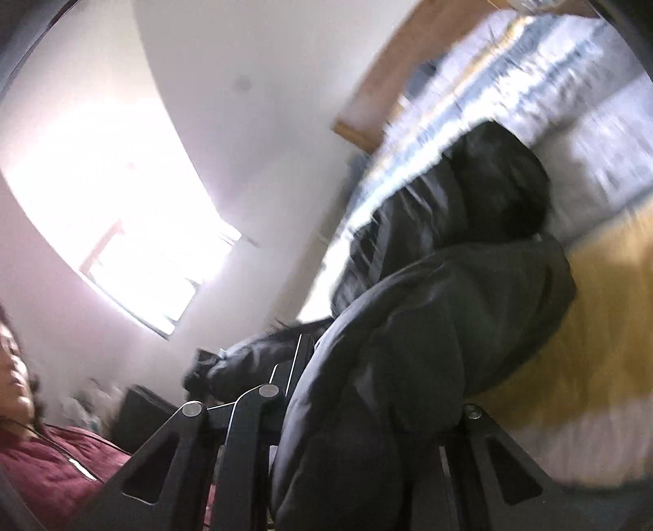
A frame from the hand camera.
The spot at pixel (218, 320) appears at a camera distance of 149 centimeters.
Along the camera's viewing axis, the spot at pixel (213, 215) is 164 centimeters out.
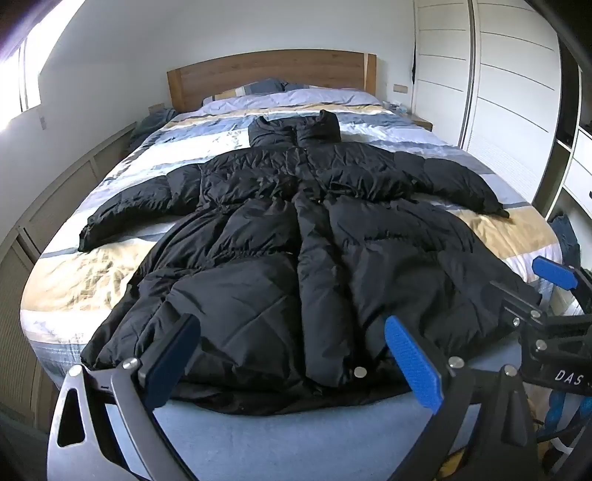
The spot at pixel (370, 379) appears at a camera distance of 17 centimeters.
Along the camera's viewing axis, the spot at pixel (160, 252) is 31 centimeters out.
